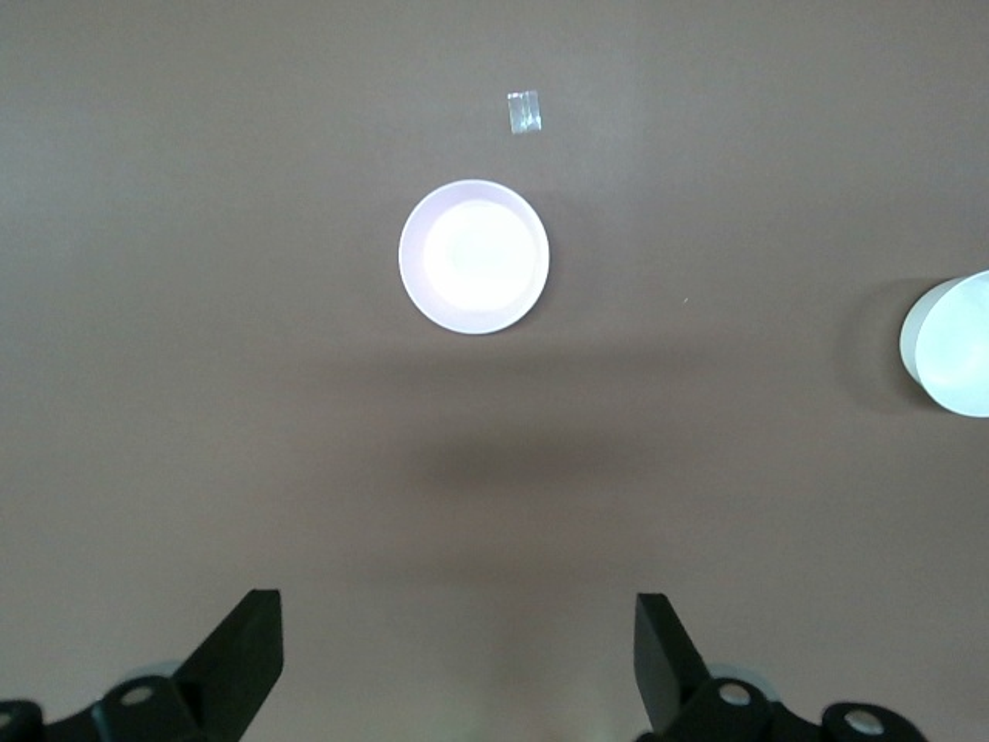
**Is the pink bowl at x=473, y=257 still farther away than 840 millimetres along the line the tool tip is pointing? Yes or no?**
No

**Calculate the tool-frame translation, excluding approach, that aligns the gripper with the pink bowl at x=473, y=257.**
12 millimetres left and 134 millimetres up

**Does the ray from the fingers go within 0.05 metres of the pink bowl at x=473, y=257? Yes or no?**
No

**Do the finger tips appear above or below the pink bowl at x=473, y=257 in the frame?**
Below

